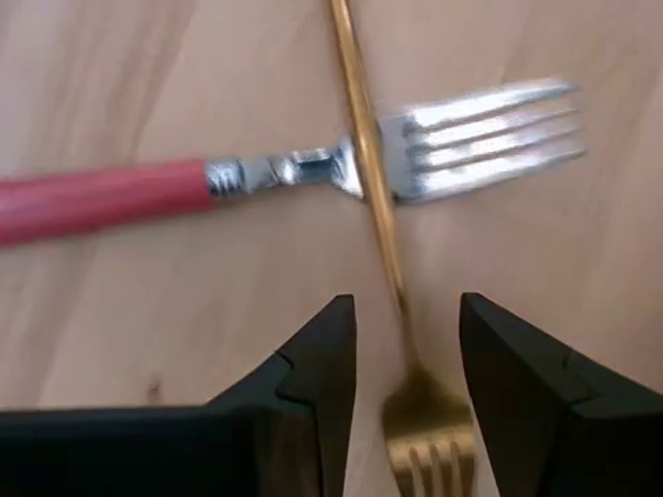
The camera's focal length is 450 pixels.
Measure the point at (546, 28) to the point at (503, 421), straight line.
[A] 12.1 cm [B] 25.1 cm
A
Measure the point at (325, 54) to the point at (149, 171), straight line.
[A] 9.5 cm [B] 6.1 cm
B
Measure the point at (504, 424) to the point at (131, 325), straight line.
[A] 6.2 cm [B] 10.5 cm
B
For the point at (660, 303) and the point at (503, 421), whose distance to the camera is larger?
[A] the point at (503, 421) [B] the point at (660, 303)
B
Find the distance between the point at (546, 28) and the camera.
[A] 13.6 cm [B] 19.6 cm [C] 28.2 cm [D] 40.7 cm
A
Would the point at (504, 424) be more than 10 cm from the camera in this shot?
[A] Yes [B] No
B
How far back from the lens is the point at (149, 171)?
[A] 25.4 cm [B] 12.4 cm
B
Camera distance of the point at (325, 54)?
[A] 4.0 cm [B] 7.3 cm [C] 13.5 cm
C
